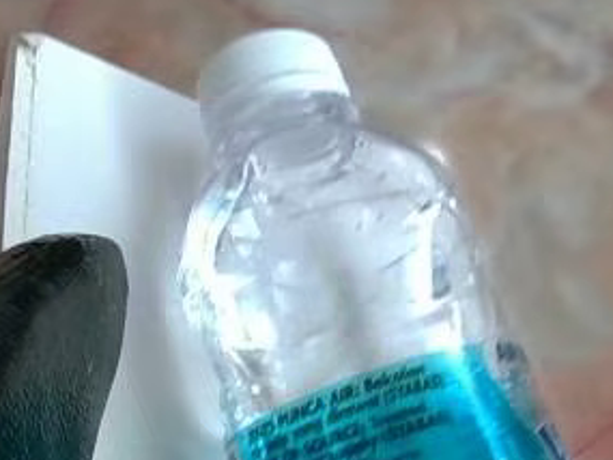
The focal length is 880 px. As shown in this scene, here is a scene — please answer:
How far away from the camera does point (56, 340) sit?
0.081m

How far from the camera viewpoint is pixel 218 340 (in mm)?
149

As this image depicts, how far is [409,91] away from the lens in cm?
24.0

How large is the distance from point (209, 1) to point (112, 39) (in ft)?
0.104

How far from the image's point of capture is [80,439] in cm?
8.8

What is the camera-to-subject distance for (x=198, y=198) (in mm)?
167

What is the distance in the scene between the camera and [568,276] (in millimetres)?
225

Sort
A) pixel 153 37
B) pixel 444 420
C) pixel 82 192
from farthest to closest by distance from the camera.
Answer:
pixel 153 37 → pixel 82 192 → pixel 444 420

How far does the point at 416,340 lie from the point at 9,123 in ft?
0.277

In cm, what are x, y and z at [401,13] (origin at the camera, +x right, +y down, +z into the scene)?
(2.8, -6.4, 25.7)

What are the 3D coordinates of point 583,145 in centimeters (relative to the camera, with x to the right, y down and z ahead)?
(8.2, -2.5, 25.7)

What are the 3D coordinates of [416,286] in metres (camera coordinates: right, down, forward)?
(0.018, 0.009, 0.146)

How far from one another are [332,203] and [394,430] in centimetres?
4.2

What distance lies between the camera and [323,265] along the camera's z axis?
0.148 metres

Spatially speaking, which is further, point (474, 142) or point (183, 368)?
point (474, 142)

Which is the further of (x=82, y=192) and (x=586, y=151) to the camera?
(x=586, y=151)

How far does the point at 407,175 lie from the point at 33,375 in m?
0.095

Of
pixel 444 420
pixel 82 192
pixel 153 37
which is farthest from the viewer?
pixel 153 37

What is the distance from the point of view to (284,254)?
151 mm

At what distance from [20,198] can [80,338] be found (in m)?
0.074

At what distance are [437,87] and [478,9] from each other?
0.044 meters

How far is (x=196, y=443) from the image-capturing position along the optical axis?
0.152m

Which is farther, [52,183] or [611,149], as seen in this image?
[611,149]
